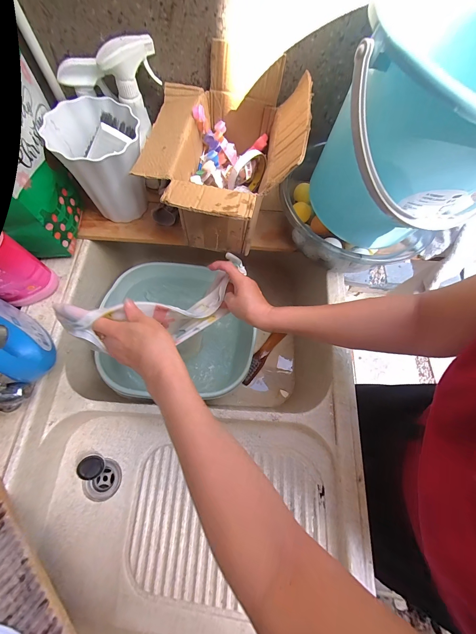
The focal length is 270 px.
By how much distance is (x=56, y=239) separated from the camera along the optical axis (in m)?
0.458

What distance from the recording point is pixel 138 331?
300 millimetres

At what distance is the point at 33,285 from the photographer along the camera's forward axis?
1.445 feet

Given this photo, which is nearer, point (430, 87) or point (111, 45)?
point (430, 87)

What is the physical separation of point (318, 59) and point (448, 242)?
1.294ft

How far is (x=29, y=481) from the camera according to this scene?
412 mm

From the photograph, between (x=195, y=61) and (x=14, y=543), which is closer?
(x=14, y=543)

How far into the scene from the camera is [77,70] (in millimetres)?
414

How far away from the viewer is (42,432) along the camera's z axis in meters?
0.429

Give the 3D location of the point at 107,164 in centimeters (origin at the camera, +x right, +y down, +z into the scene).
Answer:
(-19.4, -22.8, 39.5)

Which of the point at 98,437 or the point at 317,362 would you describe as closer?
the point at 98,437

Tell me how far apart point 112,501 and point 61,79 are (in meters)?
0.711

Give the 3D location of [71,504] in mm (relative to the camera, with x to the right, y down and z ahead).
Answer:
(-289, 326, 460)

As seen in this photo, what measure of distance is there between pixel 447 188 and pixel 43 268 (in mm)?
603

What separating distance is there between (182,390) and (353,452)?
31.9 centimetres

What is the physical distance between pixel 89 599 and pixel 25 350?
1.304 feet

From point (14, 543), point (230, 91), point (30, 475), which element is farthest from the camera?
point (230, 91)

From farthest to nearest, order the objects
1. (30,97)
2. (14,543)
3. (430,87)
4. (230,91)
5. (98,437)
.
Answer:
(98,437) → (230,91) → (30,97) → (14,543) → (430,87)

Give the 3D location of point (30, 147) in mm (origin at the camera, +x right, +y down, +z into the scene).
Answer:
(-296, -243, 378)

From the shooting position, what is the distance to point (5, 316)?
1.166ft

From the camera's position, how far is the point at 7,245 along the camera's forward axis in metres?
0.390

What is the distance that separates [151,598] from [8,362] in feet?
1.363

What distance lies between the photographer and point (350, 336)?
371mm
